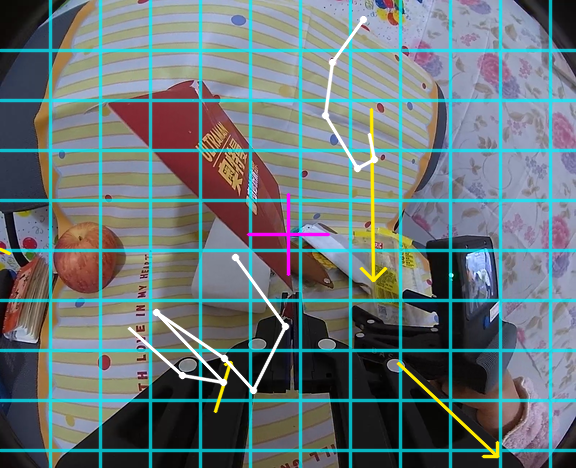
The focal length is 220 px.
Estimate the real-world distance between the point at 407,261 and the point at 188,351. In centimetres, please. 34
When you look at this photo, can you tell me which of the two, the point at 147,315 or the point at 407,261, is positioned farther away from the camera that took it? point at 407,261
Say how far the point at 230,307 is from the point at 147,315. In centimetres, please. 8
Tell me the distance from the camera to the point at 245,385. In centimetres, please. 6
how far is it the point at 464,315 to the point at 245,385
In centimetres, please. 14
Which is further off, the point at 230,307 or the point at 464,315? point at 230,307
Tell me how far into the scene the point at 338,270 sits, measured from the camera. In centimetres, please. 29
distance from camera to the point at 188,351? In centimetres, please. 16
